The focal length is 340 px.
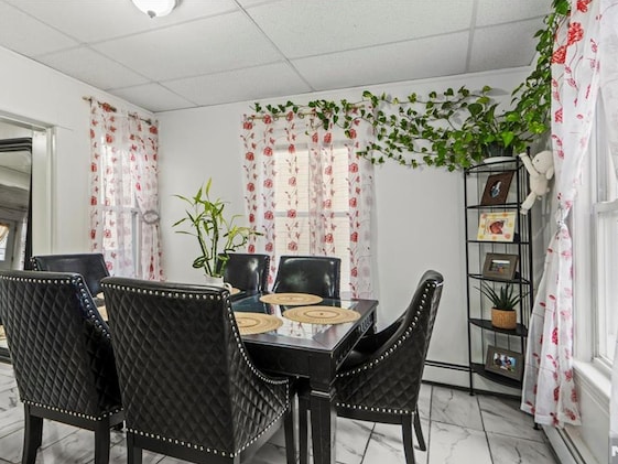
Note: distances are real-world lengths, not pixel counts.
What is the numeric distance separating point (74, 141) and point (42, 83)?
1.55ft

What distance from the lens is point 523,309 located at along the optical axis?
2502 mm

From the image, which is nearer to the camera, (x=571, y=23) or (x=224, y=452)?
(x=224, y=452)

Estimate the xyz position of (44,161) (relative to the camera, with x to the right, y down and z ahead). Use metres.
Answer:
(-2.18, -0.58, 2.97)

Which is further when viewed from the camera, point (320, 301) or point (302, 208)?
point (302, 208)

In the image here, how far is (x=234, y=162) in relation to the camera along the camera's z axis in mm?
3545

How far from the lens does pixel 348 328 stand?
164cm

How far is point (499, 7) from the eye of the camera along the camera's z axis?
6.40 feet

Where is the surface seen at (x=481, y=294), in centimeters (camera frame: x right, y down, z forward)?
(141, 51, 273)

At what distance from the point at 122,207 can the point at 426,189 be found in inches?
112

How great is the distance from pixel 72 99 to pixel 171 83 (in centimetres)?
83

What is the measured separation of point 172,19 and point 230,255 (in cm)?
169

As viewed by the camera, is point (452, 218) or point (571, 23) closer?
point (571, 23)

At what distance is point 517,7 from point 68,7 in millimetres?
2576

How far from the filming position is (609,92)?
1.14 m

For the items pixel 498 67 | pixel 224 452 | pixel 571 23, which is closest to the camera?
pixel 224 452

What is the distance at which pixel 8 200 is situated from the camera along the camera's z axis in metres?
3.89

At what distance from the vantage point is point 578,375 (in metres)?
1.60

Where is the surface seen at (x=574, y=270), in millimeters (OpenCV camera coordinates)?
(1354, 197, 1688)

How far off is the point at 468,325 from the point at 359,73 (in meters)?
2.20

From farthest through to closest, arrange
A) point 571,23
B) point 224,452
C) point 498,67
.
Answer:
1. point 498,67
2. point 571,23
3. point 224,452

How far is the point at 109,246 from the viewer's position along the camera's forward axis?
3.30 m

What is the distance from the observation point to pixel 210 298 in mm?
1143
